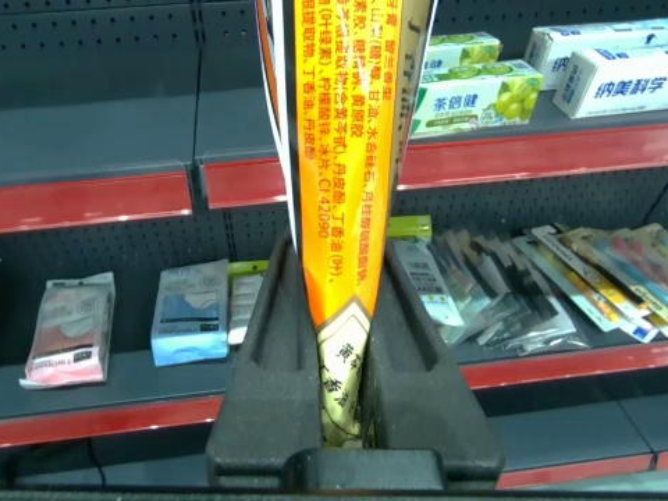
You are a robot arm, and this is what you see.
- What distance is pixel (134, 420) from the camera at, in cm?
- Approx. 68.1 centimeters.
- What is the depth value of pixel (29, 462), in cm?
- Approx. 94.2 centimeters.
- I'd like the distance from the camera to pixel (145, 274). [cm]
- Approx. 83.6 centimeters.
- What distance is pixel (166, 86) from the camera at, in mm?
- Approx. 523 millimeters.
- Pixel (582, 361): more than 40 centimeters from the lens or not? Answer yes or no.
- Yes.
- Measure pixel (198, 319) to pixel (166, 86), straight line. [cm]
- Approx. 36.6 centimeters.
